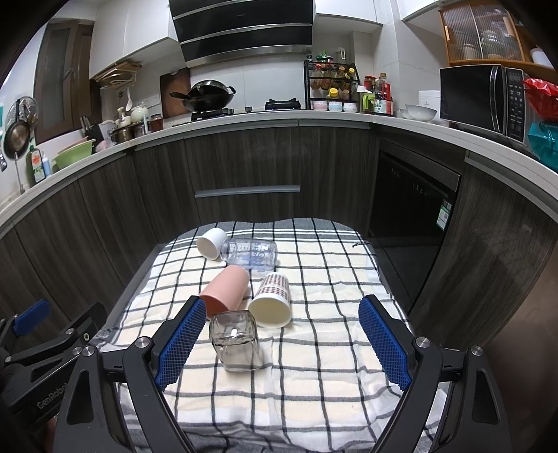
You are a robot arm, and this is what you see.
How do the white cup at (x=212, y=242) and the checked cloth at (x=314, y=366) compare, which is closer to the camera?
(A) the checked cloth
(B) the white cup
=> A
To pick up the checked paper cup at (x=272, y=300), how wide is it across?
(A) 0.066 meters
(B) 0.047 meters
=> A
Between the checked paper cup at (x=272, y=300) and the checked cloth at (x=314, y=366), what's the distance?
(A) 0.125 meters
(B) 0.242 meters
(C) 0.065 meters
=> A
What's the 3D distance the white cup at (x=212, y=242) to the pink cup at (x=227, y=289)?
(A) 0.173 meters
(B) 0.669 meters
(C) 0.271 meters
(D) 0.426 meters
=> A
